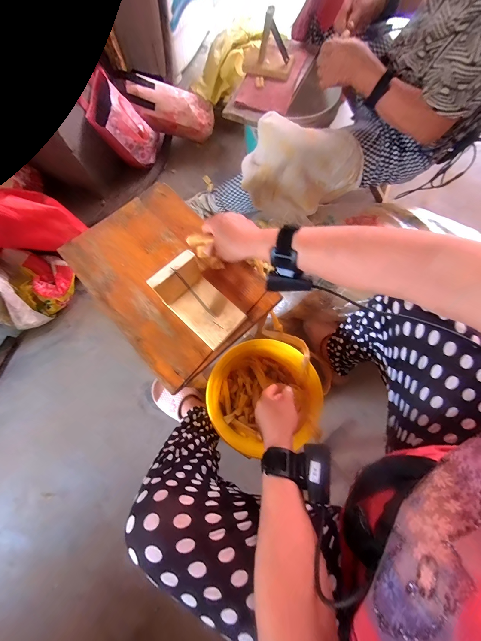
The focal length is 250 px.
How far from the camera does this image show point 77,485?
0.736m

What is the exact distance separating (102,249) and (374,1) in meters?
0.952

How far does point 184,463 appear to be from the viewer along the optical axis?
420mm

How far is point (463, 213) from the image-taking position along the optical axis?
3.402 ft

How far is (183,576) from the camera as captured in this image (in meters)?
0.285

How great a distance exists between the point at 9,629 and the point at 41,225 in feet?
3.508

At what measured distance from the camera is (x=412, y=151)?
0.710m

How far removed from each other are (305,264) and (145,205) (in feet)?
1.133

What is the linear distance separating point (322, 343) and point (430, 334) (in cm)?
42.8

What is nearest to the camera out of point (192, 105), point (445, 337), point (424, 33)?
point (445, 337)

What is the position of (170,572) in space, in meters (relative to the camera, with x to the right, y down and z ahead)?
(-0.081, 0.290, 0.287)

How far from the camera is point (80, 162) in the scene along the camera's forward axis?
884 mm

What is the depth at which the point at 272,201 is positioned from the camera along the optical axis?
0.726 m

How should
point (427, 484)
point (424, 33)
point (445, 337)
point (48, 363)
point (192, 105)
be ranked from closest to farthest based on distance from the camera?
point (427, 484), point (445, 337), point (424, 33), point (48, 363), point (192, 105)

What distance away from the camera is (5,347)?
837mm

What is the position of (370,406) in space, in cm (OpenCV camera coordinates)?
(39.9, 26.2, 76.5)

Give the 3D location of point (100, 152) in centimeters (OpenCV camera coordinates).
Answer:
(-50.6, -60.9, 90.5)

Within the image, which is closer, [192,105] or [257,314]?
[257,314]

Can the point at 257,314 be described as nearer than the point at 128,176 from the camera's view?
Yes

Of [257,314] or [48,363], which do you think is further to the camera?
[48,363]

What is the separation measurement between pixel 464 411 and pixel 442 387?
0.038 meters

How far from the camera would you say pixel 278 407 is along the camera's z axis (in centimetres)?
39.9

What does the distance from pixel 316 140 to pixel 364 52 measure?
0.653 feet
